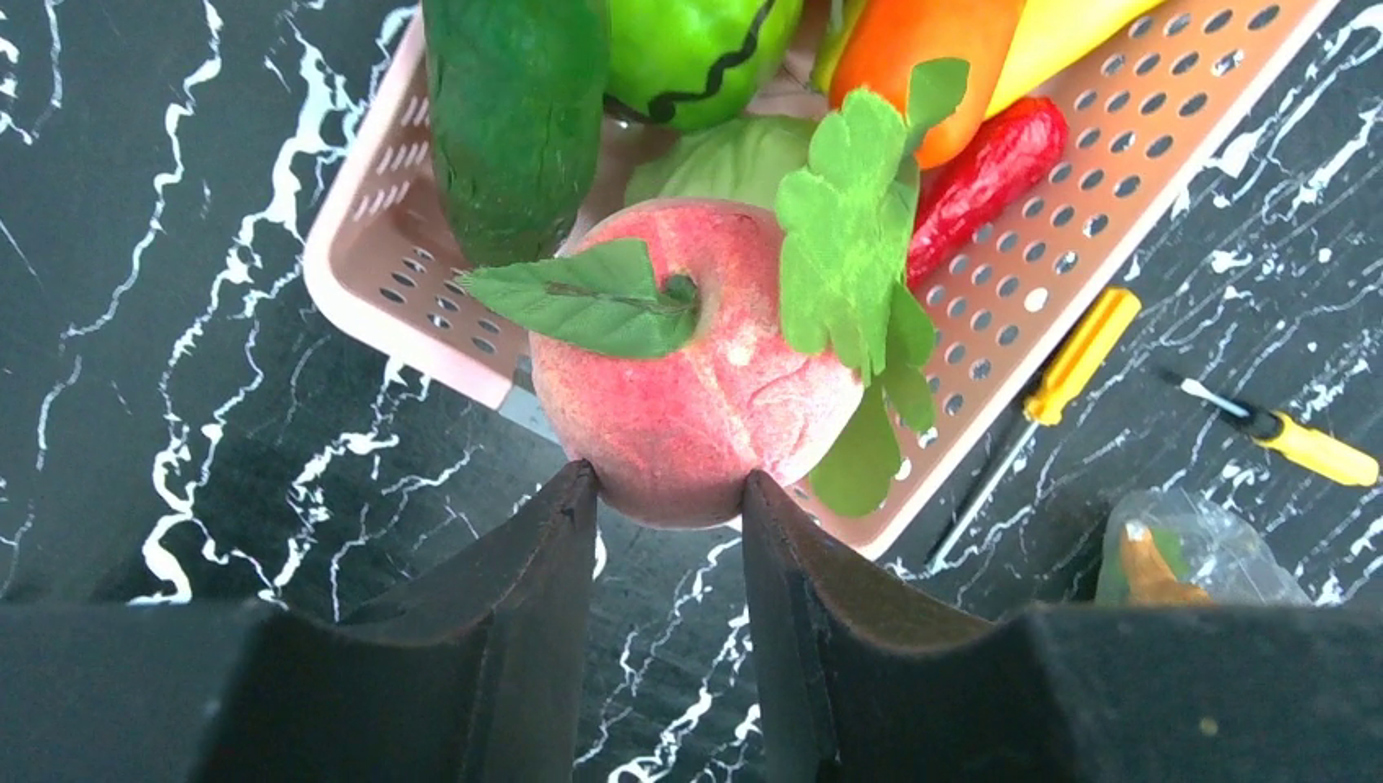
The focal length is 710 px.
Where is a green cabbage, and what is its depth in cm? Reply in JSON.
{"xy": [728, 162], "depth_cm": 21.9}
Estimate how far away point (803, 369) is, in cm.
13.3
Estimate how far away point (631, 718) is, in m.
0.379
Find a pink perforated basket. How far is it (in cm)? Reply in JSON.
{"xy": [1155, 97], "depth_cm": 22.6}
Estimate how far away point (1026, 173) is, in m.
0.257
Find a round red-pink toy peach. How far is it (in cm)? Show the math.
Location: (713, 411)
Endpoints: (552, 428), (779, 311)
Apparent span = sqrt((779 - 552)^2 + (428 - 311)^2) = 255 px
Physical span: about 5.0 cm
Distance = focal length * physical span / apparent span = 710 * 5.0 / 255 = 13.9 cm
